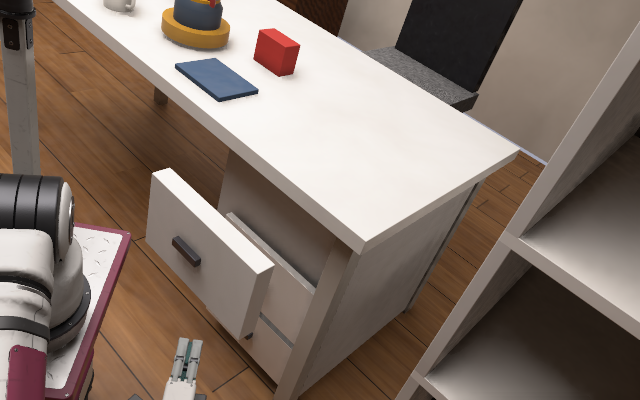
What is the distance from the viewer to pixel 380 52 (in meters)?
2.452

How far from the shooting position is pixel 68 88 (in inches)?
97.89

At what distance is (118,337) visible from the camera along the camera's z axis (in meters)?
1.537

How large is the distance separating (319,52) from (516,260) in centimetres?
99.2

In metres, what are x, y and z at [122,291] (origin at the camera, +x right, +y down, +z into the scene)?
(-0.631, 0.293, 1.667)

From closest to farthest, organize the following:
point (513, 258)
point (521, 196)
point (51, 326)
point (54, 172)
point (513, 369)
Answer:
point (51, 326), point (513, 258), point (513, 369), point (54, 172), point (521, 196)

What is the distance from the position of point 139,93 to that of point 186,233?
1.783 meters

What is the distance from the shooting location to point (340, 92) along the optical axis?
1483 mm

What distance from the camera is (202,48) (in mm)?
1462

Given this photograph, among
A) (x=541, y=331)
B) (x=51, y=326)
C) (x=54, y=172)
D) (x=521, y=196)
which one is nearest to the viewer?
(x=51, y=326)

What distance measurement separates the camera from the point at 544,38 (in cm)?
309.0

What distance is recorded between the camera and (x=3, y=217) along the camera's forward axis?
2.054 ft

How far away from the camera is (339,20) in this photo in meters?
3.492

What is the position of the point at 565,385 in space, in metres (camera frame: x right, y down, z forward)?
(0.510, 0.385, 1.083)

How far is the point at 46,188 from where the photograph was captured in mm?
658

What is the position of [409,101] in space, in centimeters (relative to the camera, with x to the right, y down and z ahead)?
(26.9, -29.6, 156.6)

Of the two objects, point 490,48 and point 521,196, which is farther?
point 521,196

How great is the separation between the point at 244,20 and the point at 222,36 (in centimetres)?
28.9

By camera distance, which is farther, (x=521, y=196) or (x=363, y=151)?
(x=521, y=196)

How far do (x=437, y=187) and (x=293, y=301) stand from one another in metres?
0.453

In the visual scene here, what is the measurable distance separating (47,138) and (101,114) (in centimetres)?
30.1

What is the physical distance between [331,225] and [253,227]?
39.7 centimetres

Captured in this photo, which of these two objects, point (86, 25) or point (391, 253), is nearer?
point (391, 253)
